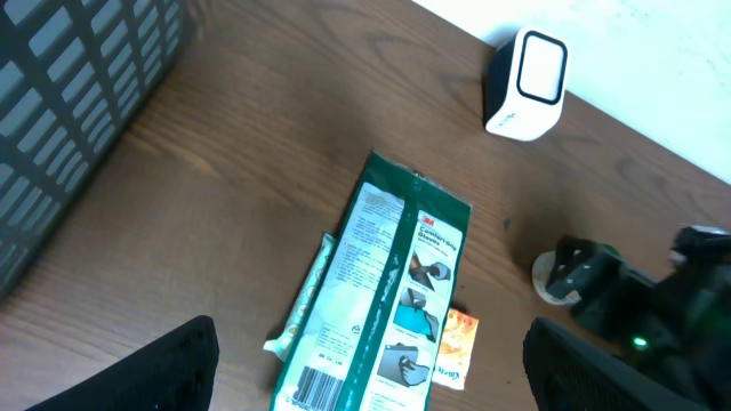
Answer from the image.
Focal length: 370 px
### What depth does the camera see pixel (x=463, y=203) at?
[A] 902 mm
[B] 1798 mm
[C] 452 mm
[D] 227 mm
C

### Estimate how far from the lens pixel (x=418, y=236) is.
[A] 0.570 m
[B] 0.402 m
B

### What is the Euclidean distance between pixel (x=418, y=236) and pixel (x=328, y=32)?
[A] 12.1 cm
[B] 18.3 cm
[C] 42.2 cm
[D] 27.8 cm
D

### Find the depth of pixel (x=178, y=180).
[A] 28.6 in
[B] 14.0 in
B

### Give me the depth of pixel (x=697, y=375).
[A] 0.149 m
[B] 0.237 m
B

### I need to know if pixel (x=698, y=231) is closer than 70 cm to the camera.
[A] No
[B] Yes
B

